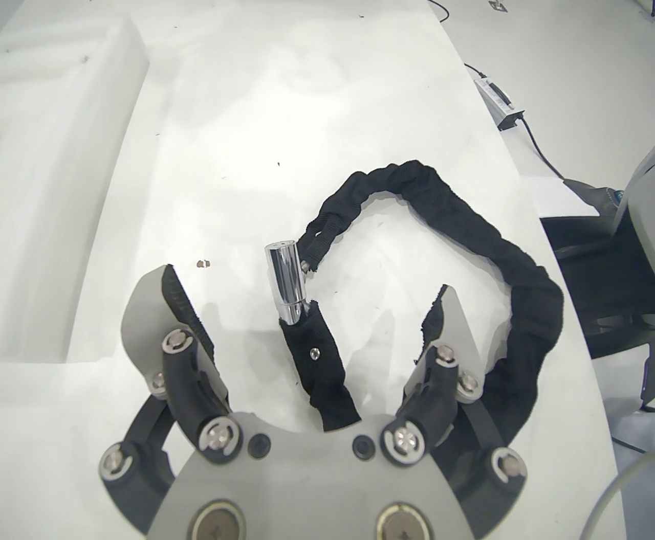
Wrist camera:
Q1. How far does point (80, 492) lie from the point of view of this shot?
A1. 12.5 cm

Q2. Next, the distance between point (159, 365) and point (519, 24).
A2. 271.9 cm

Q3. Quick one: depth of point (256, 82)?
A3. 24.1 cm

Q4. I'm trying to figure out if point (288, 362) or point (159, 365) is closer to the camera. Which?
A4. point (159, 365)

